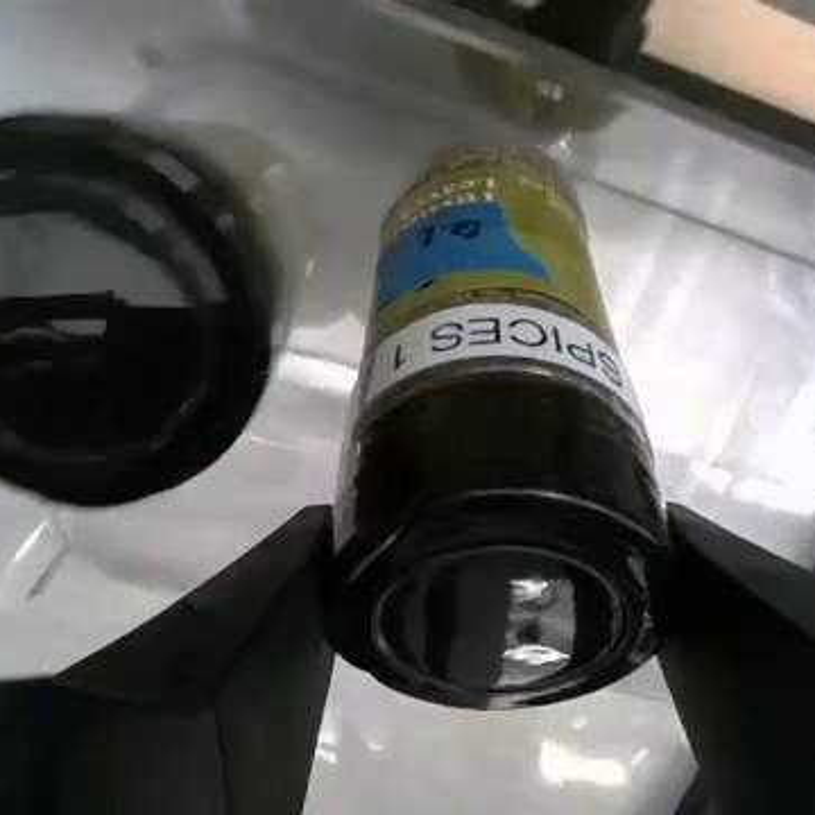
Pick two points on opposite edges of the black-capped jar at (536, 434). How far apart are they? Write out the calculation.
Real size ≈ 3.9 cm
Opposite edges: (352, 416), (647, 445)
Apparent size = √((647 - 352)² + (445 - 416)²) = 296 px
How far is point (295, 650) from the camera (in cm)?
7.8
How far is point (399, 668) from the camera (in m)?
0.090
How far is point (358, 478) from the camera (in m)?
0.091
